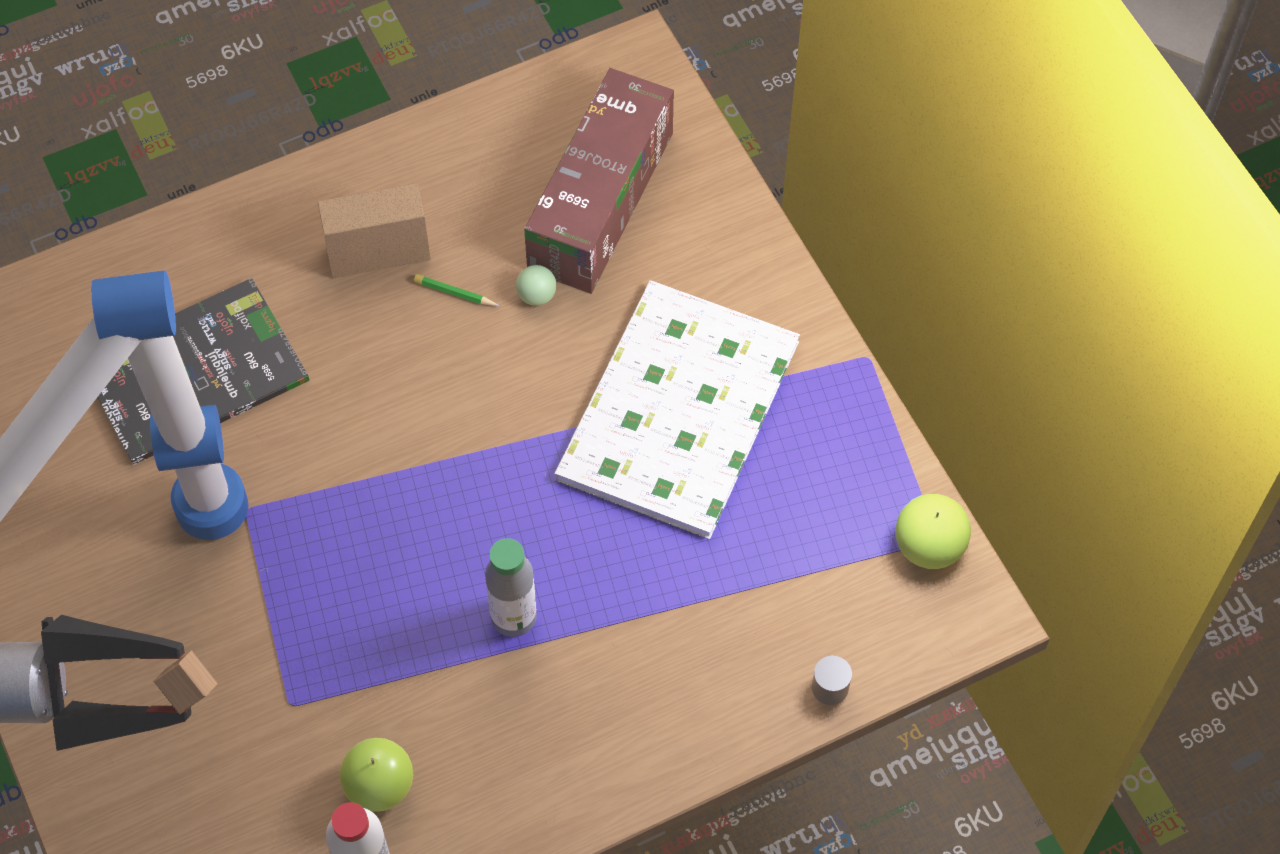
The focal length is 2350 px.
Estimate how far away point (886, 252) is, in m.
2.718
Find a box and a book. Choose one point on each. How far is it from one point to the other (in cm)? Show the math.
Box: pixel (374, 230), depth: about 228.3 cm
Book: pixel (678, 409), depth: about 225.4 cm
Difference across the image: about 34.2 cm
Depth difference = 228.3 - 225.4 = 2.9 cm
Total distance = sqrt(difference across the image^2 + depth difference^2) = sqrt(34.2^2 + 2.9^2) = 34.3 cm
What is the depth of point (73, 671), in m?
2.143
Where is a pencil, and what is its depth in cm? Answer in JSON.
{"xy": [452, 290], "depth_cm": 232.5}
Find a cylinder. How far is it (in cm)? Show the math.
Location: (831, 680)
Opposite edges: (826, 704), (836, 656)
Span in the image = sqrt((836 - 826)^2 + (704 - 656)^2) = 49 px
Real span: about 4.4 cm
Distance from the camera = focal length * real span / span in the image = 2350 * 4.4 / 49 = 211.0 cm
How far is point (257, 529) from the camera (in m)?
2.209
